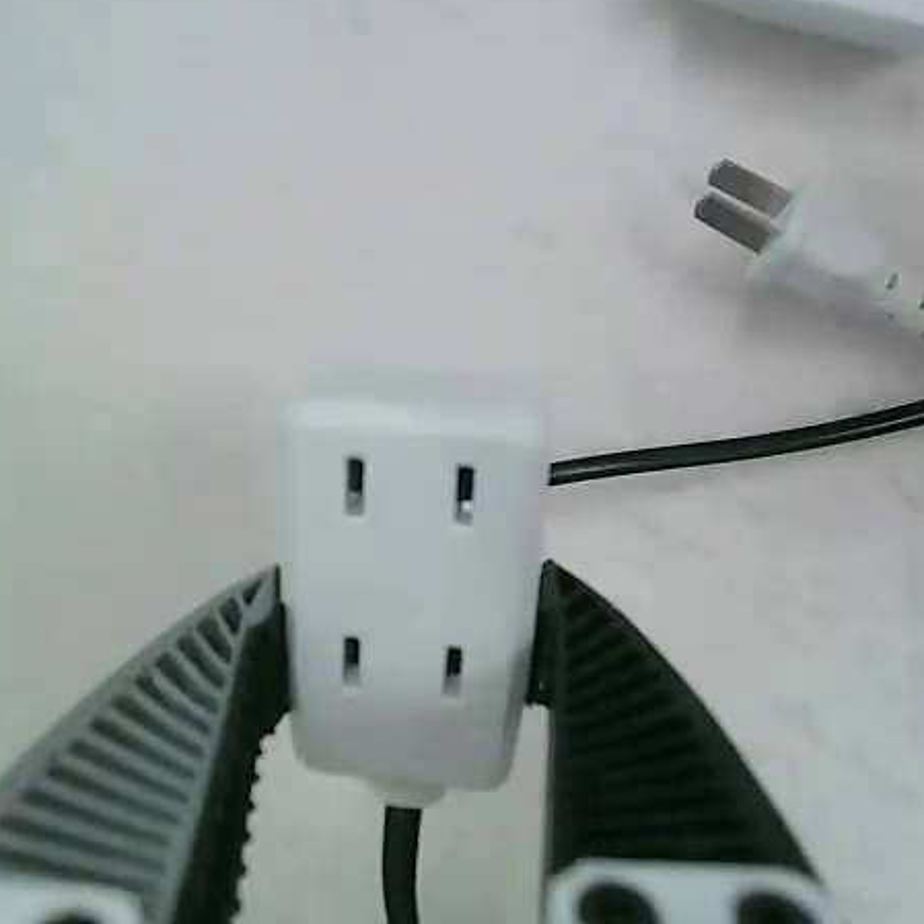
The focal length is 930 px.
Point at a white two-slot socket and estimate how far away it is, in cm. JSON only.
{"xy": [412, 470], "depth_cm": 11.1}
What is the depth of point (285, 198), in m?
0.219
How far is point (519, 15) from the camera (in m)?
0.196
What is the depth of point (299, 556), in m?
0.115
